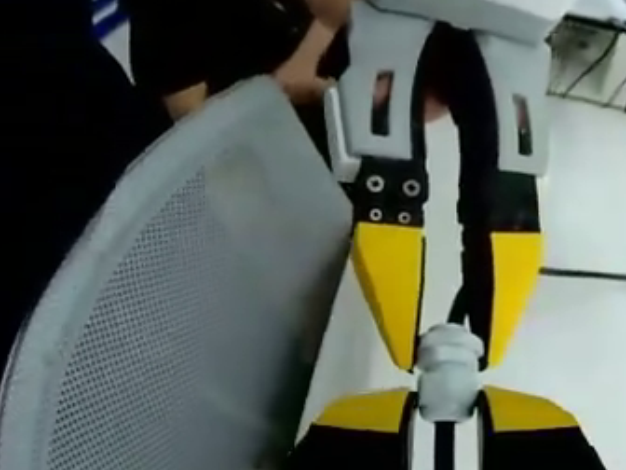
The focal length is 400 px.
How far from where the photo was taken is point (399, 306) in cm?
11.6

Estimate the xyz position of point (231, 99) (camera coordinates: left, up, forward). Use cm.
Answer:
(6.4, 9.6, 27.7)

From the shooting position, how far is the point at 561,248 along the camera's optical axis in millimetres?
317

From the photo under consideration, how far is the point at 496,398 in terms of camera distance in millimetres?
93

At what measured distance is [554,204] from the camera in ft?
1.150

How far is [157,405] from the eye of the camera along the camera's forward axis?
0.238m

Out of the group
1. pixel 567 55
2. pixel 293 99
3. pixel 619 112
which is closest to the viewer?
pixel 619 112

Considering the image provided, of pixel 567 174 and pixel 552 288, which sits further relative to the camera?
pixel 567 174

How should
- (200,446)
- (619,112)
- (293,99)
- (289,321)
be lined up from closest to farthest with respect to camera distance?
(200,446)
(289,321)
(619,112)
(293,99)

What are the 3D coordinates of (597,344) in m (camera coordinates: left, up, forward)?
(-0.224, -0.098, 0.253)

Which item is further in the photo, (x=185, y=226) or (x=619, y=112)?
(x=619, y=112)

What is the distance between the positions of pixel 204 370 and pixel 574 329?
29.3 centimetres

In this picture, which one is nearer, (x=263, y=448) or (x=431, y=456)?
(x=431, y=456)

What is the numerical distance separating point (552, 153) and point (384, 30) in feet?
1.222

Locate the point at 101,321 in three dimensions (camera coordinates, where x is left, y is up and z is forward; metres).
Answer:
(0.139, -0.055, 0.222)

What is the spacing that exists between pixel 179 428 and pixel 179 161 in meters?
0.181

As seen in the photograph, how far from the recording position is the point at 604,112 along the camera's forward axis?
0.432m

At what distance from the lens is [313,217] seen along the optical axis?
34.9 centimetres

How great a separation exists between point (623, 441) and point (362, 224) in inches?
10.82

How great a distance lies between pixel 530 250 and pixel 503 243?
10 mm

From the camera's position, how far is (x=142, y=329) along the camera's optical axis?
0.797ft

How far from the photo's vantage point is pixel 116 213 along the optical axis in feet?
0.764

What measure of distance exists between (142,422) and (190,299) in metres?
0.095
